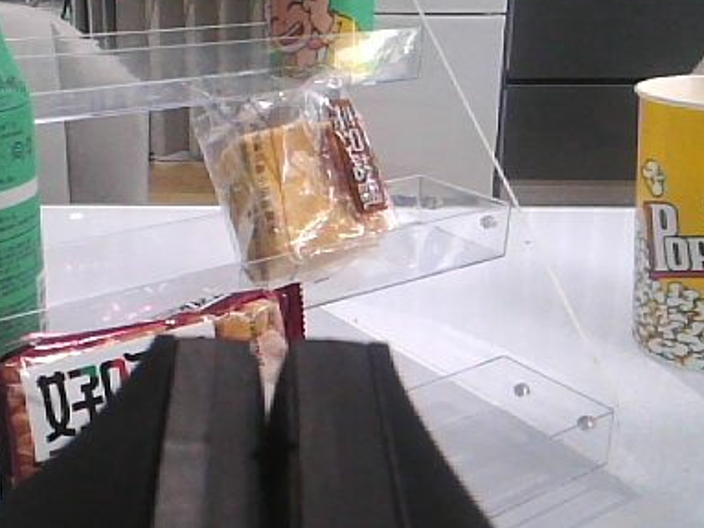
camera range to the surface at <554, 505>:
48 centimeters.
viewer distance to the surface at <429, 267>:
50 centimeters.
depth to the surface at <537, 433>:
54 centimeters.
straight-line distance the surface at <598, 229> to the surface at <363, 481>:
85 centimeters.
the surface at <352, 284> distance to camera:
47 centimeters.
